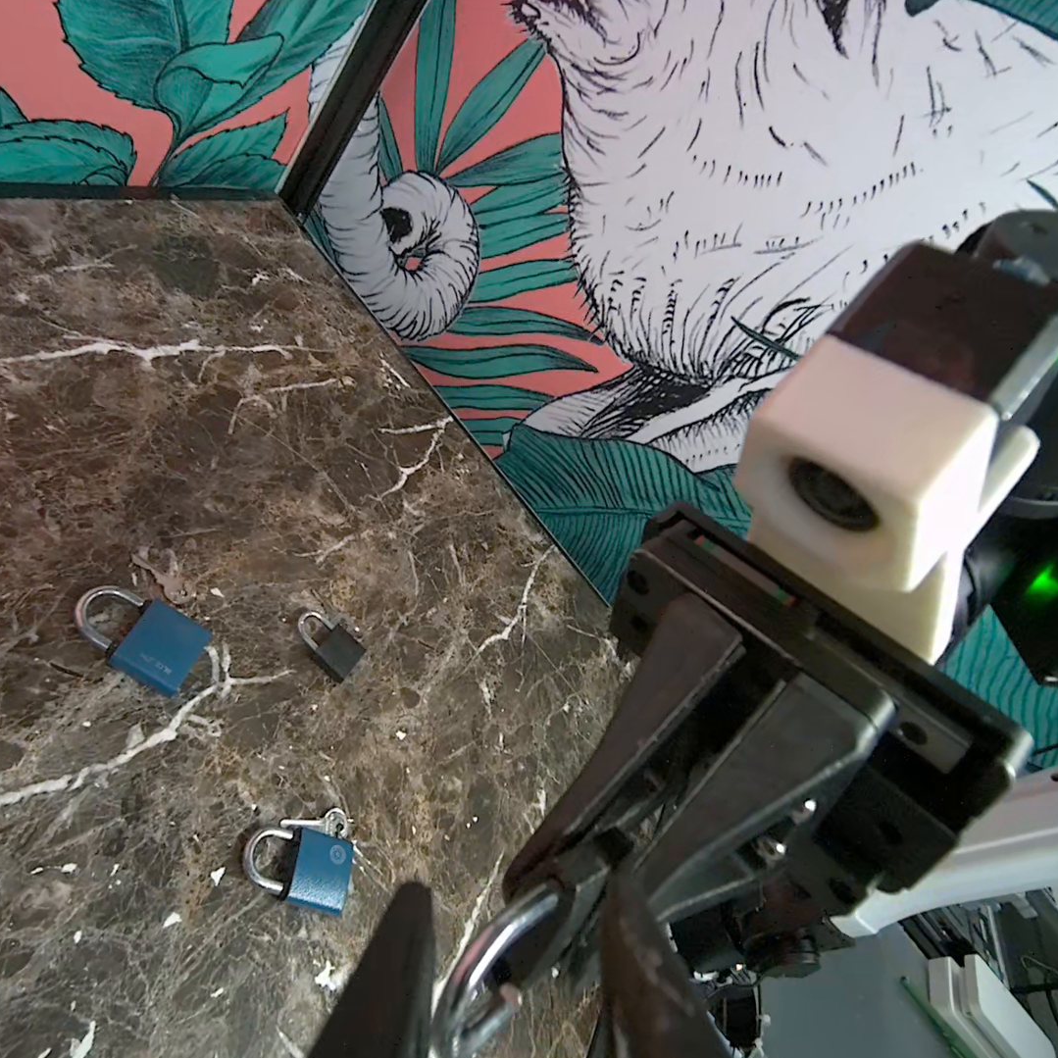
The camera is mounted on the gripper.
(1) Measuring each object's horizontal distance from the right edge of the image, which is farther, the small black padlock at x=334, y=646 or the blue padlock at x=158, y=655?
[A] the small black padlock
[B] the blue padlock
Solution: [B] the blue padlock
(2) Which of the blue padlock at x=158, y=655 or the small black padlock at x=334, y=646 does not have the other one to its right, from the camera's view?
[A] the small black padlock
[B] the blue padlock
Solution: [A] the small black padlock
